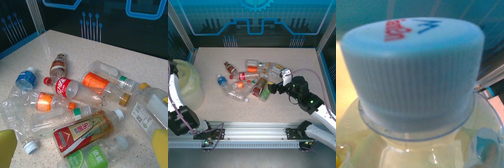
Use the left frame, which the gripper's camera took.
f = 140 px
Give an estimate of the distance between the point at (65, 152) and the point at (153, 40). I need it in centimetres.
51.7
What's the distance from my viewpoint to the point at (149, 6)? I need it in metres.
0.484
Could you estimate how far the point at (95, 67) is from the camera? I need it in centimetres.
48.0
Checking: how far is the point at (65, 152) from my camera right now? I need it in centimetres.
29.1
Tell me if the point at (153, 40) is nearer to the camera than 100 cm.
Yes
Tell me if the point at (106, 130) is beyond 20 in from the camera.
No
